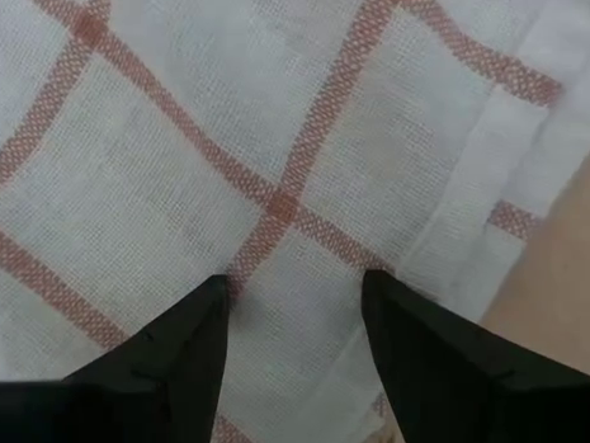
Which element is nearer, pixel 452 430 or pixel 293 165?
pixel 452 430

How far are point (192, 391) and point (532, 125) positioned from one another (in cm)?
10.1

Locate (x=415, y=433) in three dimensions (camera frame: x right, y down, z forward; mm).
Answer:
(23, 41, 80)

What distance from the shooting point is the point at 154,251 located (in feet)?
0.353

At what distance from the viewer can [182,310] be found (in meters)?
0.079

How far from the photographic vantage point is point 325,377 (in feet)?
0.371

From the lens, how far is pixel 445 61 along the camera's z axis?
105 millimetres

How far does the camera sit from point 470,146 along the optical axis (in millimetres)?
107

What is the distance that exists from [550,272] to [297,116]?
82mm

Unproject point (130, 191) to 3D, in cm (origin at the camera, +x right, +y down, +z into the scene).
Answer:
(-4.4, -0.8, 10.6)

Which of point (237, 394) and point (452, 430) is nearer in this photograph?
point (452, 430)

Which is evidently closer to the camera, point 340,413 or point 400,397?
point 400,397

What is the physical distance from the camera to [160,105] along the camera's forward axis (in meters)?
0.104

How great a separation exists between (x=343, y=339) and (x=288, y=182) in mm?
45

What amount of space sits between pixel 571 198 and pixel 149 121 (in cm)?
11.2

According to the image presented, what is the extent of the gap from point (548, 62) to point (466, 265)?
0.054m

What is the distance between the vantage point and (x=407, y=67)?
0.103m

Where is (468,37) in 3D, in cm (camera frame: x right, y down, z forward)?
(4.3, -4.5, 10.5)

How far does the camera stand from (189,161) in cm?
10.6

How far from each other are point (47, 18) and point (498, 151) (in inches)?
4.67

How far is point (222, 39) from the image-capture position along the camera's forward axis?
0.101 metres
